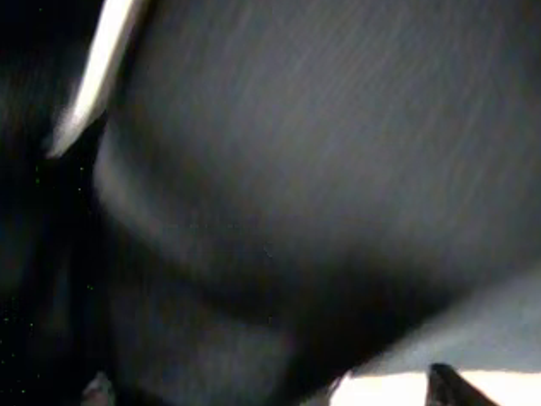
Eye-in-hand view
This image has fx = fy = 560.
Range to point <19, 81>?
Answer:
Estimated at 11.7 centimeters.
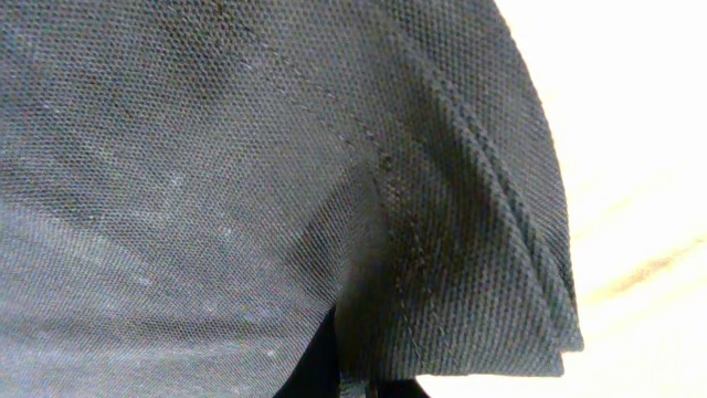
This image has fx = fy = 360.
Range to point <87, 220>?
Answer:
Estimated at 8.5 centimeters.
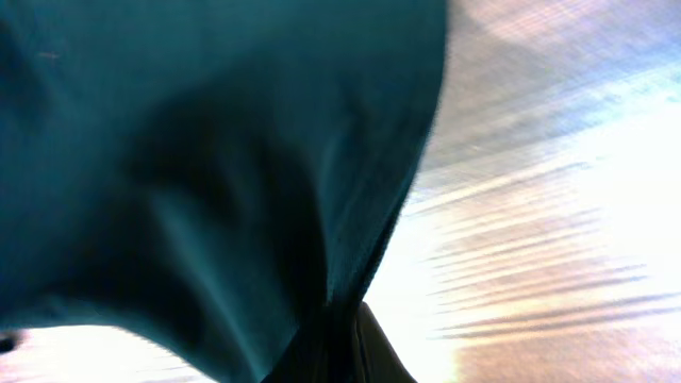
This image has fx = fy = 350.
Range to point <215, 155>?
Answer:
Estimated at 25.6 centimeters.
